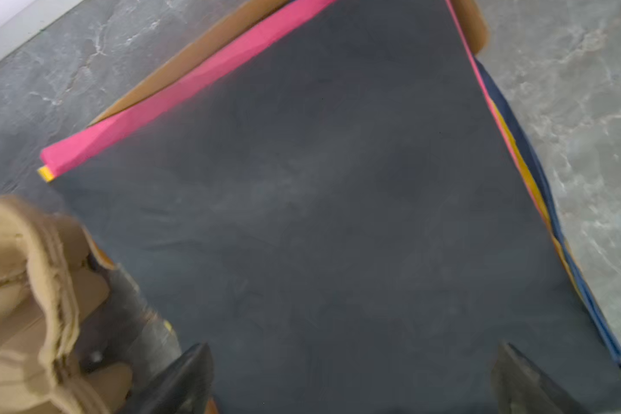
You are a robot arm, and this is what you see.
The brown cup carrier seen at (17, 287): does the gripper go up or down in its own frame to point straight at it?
Shift down.
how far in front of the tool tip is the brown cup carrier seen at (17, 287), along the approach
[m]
I'd say 0.100 meters.
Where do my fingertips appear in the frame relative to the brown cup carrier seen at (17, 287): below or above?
The fingertips appear below the brown cup carrier seen at (17, 287) in the frame.
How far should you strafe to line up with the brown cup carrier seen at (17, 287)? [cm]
Best guess: 24.0 centimeters to the left.
